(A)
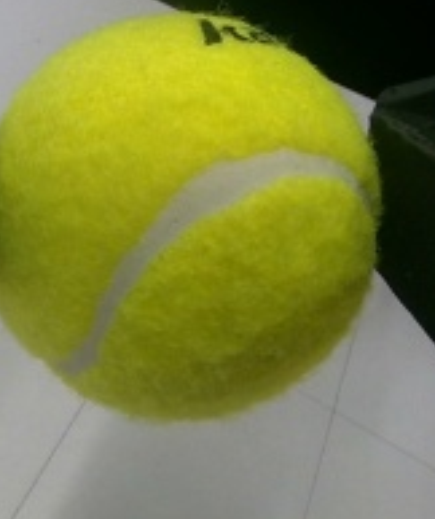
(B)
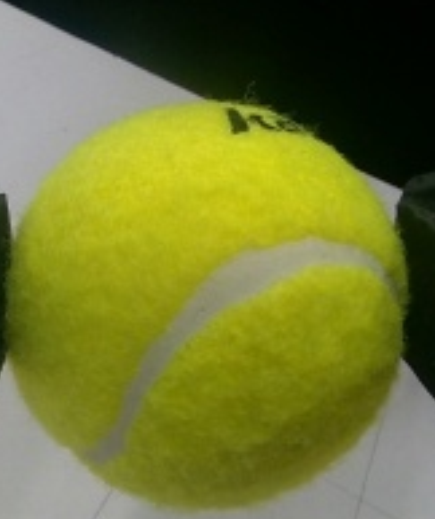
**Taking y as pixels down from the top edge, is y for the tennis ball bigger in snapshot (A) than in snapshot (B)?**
No

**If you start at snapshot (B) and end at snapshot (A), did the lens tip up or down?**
Down

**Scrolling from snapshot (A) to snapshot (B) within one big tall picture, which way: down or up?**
Up

